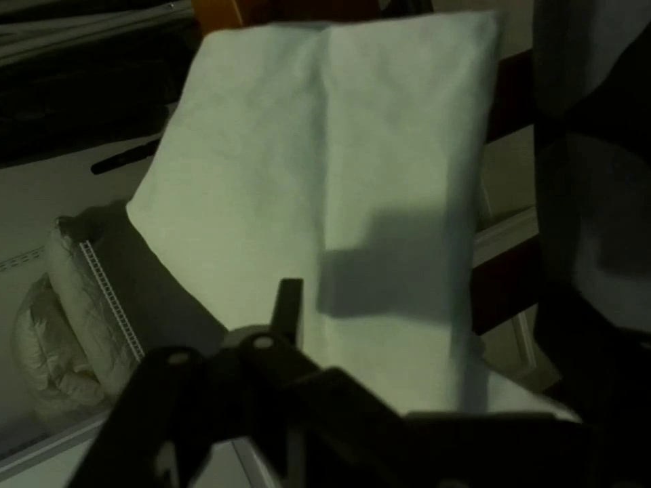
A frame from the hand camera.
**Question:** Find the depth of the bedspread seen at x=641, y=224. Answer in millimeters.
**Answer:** 187 mm

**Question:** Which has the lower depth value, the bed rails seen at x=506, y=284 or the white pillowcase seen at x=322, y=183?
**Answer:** the white pillowcase

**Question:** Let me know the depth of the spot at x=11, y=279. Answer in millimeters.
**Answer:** 1528 mm

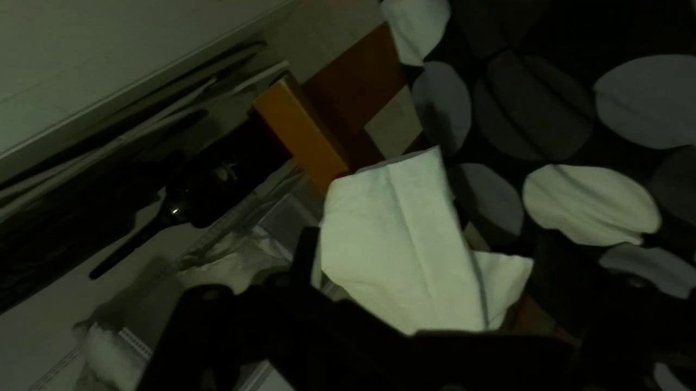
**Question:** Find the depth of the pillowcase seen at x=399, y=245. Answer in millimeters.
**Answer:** 383 mm

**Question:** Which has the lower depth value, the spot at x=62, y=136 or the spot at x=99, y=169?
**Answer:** the spot at x=62, y=136

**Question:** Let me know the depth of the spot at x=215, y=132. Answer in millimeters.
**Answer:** 1918 mm

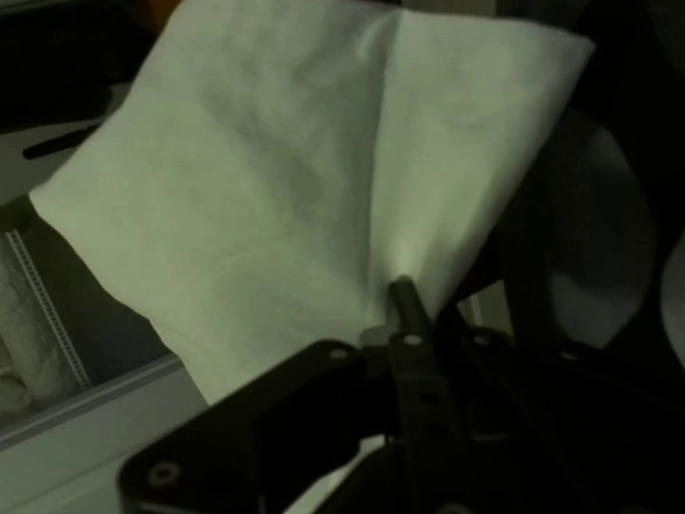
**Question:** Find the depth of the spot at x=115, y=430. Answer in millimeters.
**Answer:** 1042 mm

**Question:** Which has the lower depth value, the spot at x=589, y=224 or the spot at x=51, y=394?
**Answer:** the spot at x=589, y=224

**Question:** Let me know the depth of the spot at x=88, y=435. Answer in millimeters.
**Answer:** 1025 mm

